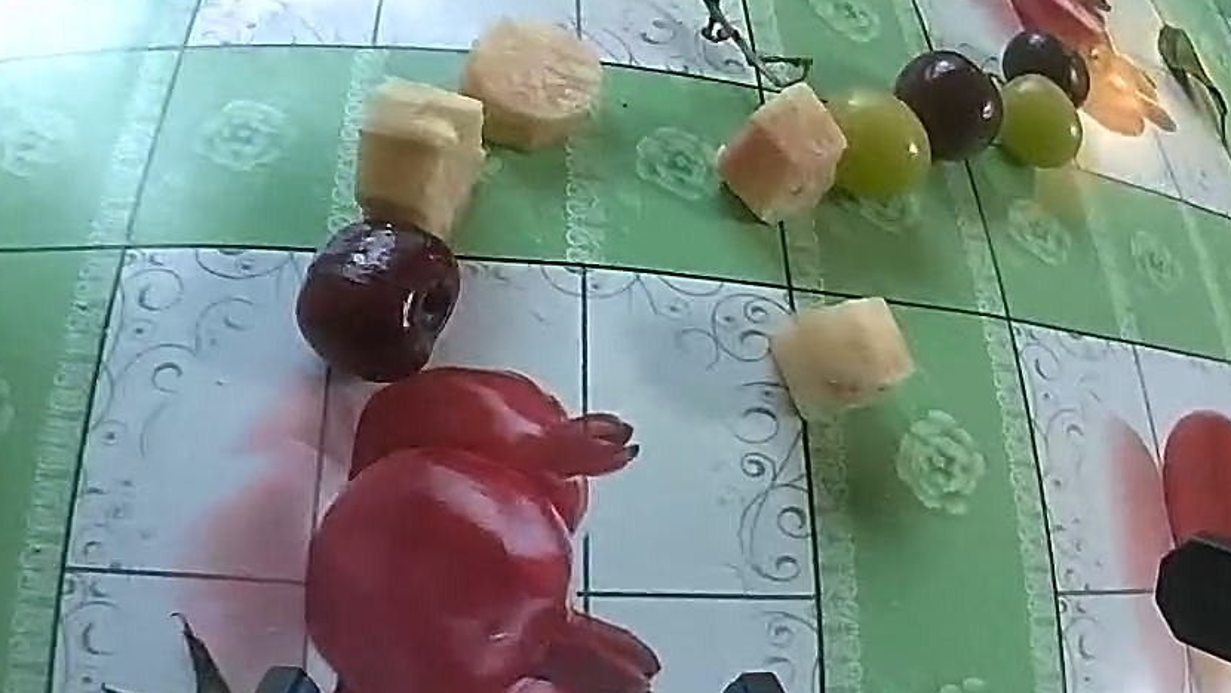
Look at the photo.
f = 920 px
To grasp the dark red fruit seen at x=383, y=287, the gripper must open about 26 mm.
